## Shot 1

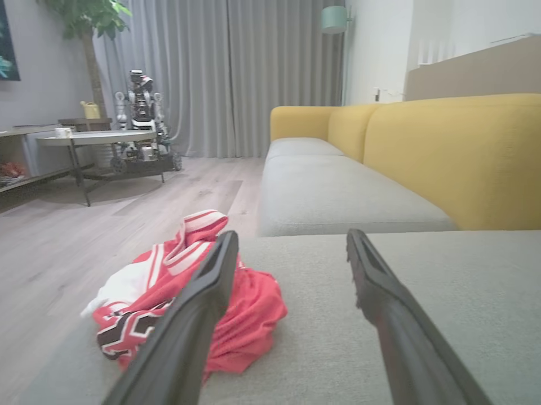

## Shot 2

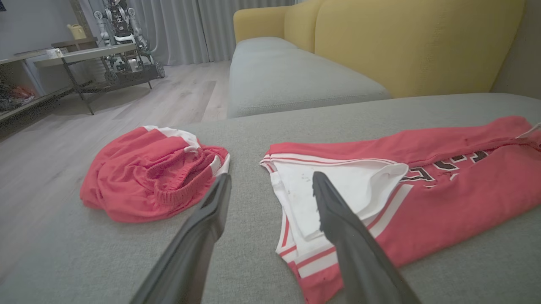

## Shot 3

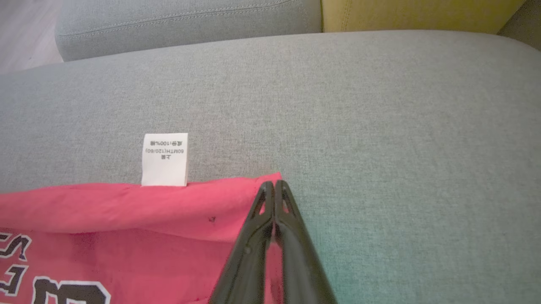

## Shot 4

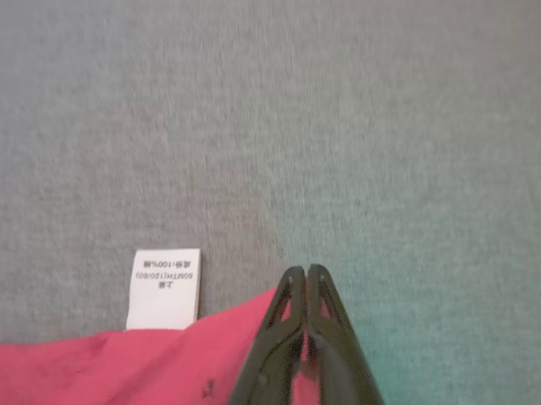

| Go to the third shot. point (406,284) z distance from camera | 14 centimetres |
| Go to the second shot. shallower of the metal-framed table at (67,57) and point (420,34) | point (420,34) |
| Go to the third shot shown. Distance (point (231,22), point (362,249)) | 42 centimetres |
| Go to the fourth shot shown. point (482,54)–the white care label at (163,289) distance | 18 centimetres |
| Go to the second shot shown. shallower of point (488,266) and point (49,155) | point (488,266) |
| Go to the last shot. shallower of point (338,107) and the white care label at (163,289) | the white care label at (163,289) |
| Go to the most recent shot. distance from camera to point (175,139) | 16 centimetres |
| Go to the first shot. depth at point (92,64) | 305 centimetres |
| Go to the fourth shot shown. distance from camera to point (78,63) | 17 centimetres |
